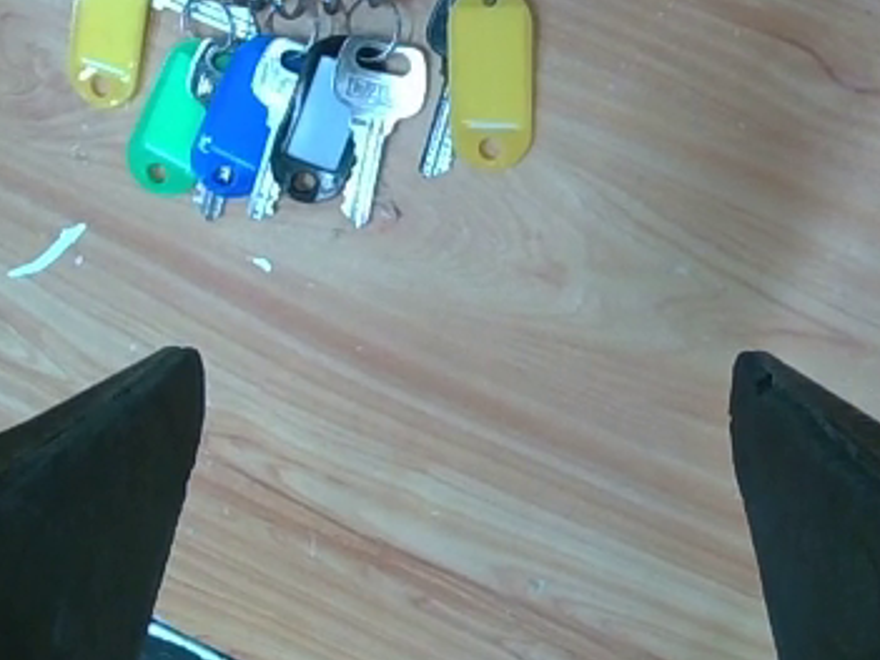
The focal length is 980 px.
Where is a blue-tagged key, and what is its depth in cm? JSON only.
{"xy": [236, 129], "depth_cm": 27.2}
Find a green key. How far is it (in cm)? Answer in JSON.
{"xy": [164, 134], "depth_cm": 27.9}
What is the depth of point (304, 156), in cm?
27.2
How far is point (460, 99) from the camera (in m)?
0.260
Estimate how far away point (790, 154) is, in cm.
25.0
